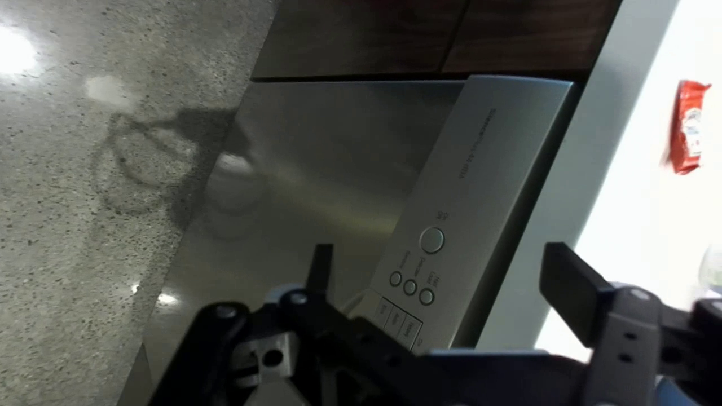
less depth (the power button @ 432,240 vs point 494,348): point 494,348
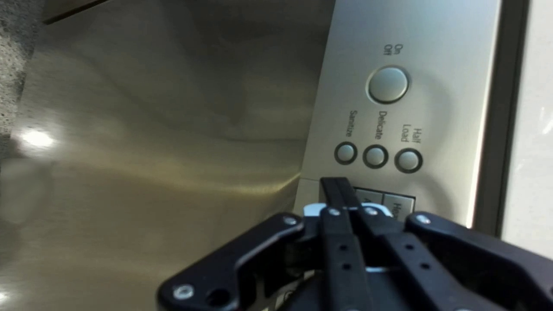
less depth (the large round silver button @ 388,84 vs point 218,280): point 218,280
